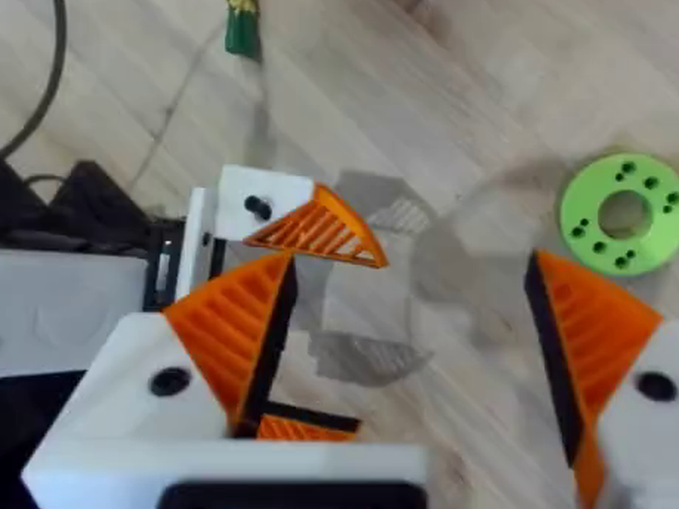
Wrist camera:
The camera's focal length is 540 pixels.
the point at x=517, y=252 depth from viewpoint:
16 in
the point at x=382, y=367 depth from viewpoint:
18 in
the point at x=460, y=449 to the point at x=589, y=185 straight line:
10 in
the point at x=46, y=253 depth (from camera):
11 in
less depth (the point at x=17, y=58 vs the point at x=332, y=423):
the point at x=332, y=423
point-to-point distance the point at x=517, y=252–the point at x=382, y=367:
6 in
